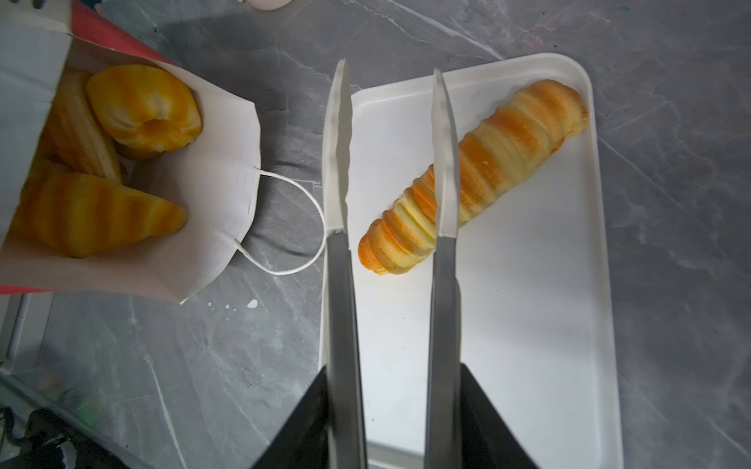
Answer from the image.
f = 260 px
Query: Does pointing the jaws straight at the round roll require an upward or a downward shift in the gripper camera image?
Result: Up.
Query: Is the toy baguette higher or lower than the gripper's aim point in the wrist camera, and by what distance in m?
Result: Up 0.048 m.
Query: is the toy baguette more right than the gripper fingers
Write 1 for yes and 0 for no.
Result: 1
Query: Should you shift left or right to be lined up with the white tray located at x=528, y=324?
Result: Right.
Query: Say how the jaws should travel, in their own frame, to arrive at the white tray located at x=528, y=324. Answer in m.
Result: Right 0.103 m, then down 0.062 m, then forward 0.082 m.
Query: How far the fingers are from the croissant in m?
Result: 0.333 m.
